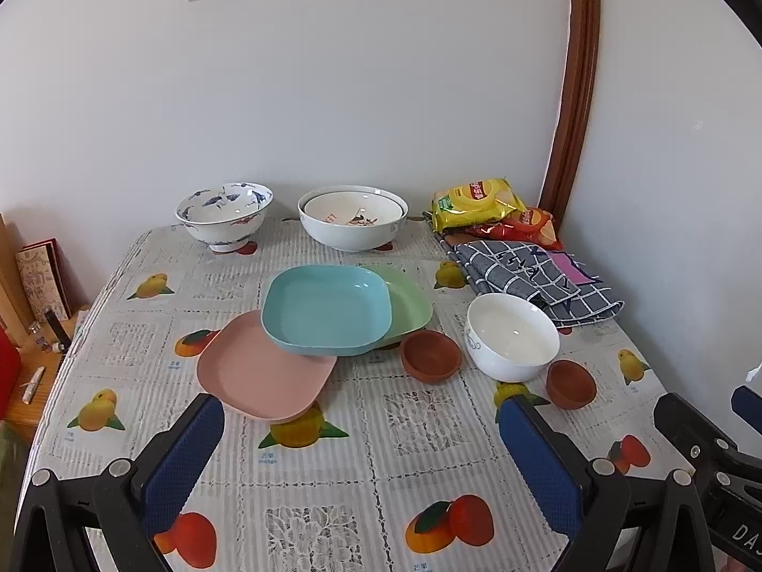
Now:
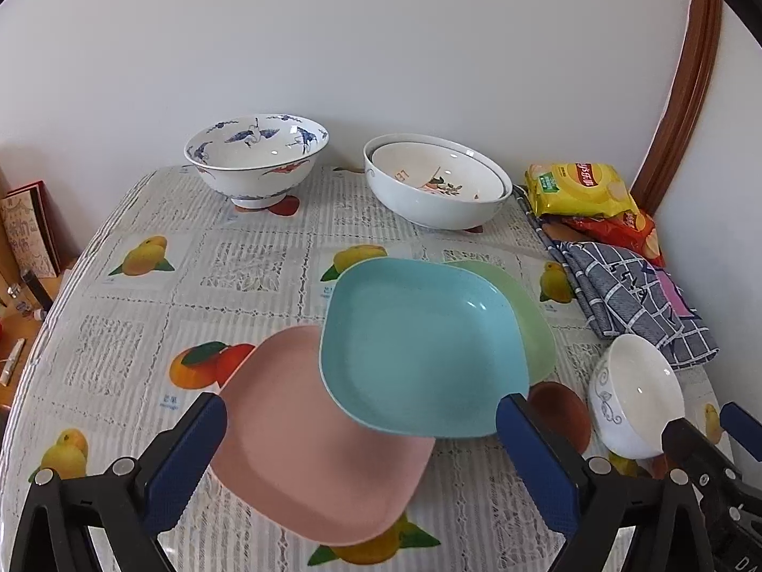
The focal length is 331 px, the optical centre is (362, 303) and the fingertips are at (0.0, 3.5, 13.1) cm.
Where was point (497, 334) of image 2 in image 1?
[375, 299]
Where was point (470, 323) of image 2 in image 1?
[358, 296]
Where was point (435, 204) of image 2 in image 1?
[348, 232]
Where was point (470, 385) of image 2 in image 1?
[357, 328]
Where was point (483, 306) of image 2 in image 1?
[366, 285]
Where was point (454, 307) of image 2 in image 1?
[348, 289]
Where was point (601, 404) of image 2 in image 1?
[467, 340]
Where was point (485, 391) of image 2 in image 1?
[367, 331]
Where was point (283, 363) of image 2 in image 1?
[245, 335]
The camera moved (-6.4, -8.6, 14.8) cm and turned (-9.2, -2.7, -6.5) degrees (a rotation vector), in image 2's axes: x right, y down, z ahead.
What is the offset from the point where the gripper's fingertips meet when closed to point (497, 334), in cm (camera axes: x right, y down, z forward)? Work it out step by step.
In image 1: (375, 299)
Lens distortion: too large to triangulate
Estimated depth ≈ 23.6 cm
Right of the camera ≈ 10.2 cm
Down from the camera ≈ 2.3 cm
Offset = (right, down, depth) - fingertips = (10.2, 2.3, 23.6) - (0.0, 3.5, 13.1) = (10.2, -1.2, 10.5) cm
If I closed now, would that point be between the fingertips? no
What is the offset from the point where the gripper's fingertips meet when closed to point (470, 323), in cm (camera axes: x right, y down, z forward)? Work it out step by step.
In image 1: (358, 296)
Lens distortion: small
Corrected for the turn = (358, 296) rotated by (9.2, 2.7, 6.5) degrees = (378, 243)
Disparity in x = 378 - 470 = -92 px
Pixels from centre = 378 - 362 = 16 px
Depth = (focal length * move right - pixels from centre * move ahead) / disparity = (331 * (-6.4) - 16 * 14.8) / (-92) = (-2118.4 - 236.8) / (-92) = -2355.2 / (-92) = 25.6 cm
Right of the camera ≈ 8.6 cm
Down from the camera ≈ 1.6 cm
Offset = (right, down, depth) - fingertips = (8.6, 1.6, 25.6) - (0.0, 3.5, 13.1) = (8.6, -1.9, 12.5) cm
If I closed now, would that point be between the fingertips? no
